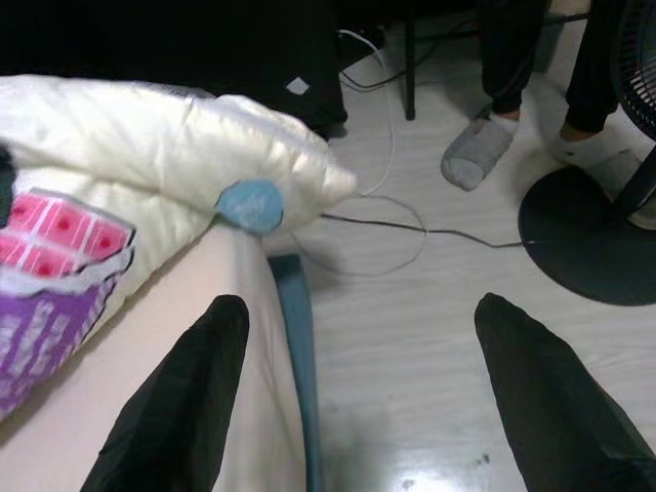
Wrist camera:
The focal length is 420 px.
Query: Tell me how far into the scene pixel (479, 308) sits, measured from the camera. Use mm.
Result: 106
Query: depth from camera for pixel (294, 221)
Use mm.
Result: 449
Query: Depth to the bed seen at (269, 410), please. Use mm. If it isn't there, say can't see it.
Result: 366
